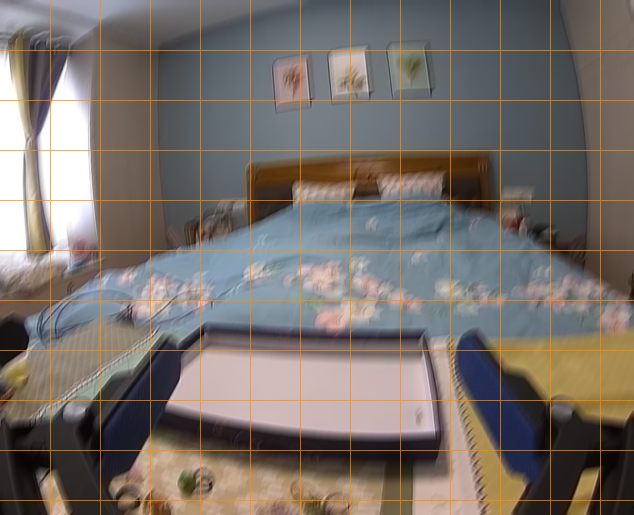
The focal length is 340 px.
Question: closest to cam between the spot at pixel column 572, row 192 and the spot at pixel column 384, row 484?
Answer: spot at pixel column 384, row 484

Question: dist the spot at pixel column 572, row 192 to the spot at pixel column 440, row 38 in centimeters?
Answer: 153.0

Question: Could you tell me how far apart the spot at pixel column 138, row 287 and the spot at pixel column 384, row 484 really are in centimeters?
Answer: 108.0

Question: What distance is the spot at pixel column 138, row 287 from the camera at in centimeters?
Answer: 105.9

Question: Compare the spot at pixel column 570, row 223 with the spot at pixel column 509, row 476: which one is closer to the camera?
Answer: spot at pixel column 509, row 476

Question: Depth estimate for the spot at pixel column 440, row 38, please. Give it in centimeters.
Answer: 201.6

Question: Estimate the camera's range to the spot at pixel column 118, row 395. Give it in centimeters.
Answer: 7.4

